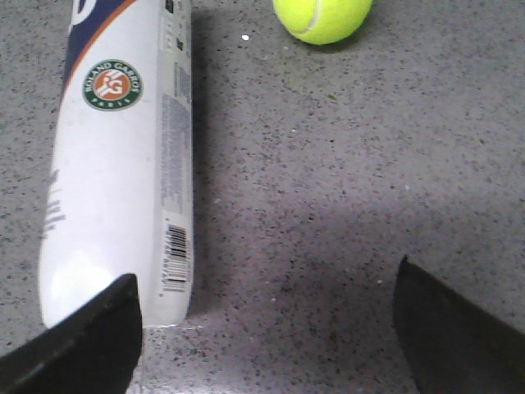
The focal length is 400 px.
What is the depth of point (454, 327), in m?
0.082
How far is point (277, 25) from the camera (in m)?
0.304
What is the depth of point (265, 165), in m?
0.265
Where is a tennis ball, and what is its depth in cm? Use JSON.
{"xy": [320, 22], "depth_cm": 25.7}
